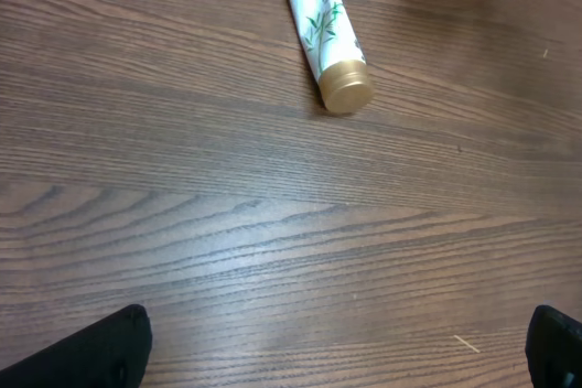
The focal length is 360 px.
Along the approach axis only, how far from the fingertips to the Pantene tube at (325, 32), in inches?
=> about 11.6 in
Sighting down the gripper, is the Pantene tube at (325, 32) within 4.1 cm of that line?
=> no
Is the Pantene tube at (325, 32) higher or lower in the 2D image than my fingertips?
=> higher
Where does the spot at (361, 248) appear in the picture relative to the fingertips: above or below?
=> above
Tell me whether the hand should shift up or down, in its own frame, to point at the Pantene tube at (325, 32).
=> up
